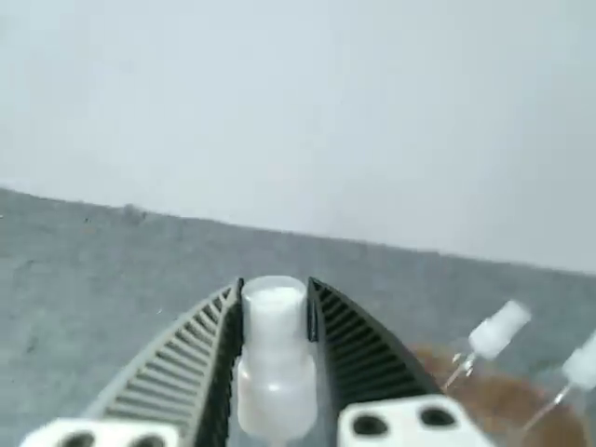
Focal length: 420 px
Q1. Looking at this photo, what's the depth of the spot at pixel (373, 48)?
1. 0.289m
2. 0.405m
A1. 2

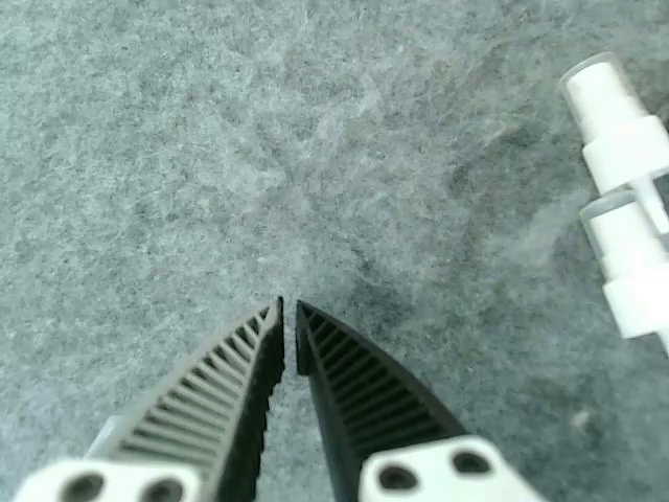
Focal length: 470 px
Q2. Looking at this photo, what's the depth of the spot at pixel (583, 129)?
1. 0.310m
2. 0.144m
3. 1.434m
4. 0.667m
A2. 2

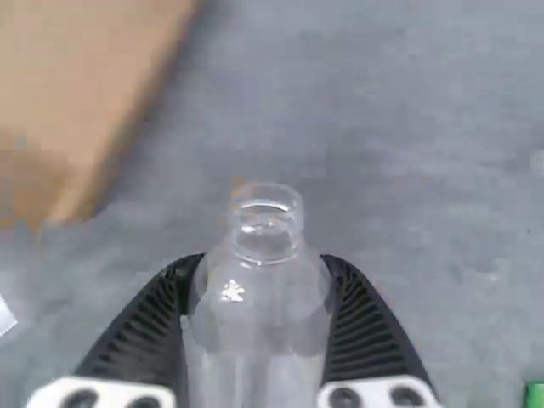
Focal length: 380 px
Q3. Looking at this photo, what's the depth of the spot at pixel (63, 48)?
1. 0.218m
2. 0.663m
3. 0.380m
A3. 1

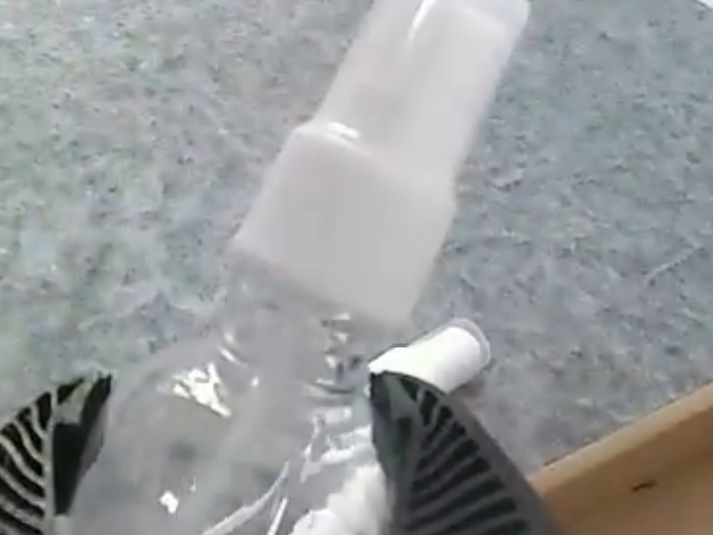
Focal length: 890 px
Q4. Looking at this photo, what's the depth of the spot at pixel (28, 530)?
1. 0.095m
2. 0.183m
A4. 1

